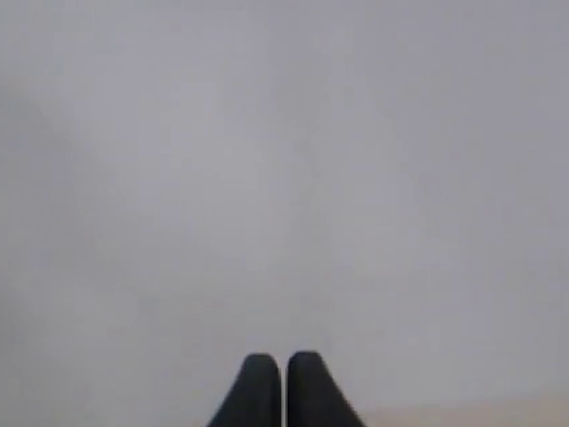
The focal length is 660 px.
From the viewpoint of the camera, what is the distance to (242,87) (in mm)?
604

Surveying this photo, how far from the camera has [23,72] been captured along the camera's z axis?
0.598 meters

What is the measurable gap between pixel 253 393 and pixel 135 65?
539mm

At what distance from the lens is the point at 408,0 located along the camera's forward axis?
0.583 meters

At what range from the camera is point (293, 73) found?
601 mm

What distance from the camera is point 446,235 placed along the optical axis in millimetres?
654

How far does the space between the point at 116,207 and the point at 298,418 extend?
1.869 ft

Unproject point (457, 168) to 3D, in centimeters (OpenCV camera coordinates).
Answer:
(16.4, -4.3, 63.1)

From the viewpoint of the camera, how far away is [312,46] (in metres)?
0.594

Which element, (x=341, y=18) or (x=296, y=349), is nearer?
(x=341, y=18)

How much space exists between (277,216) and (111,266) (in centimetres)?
17.2

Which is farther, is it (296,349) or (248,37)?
(296,349)

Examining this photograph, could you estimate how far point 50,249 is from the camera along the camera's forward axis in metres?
0.651

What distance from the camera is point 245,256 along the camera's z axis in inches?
25.89

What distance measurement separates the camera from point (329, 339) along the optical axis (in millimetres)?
688

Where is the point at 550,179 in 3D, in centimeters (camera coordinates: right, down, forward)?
(25.3, -3.3, 63.6)

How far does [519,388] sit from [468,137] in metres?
0.283

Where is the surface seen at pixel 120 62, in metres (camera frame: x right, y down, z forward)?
(-0.145, -0.134, 0.596)

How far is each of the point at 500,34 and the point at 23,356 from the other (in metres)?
0.559

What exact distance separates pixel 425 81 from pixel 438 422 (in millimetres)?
344
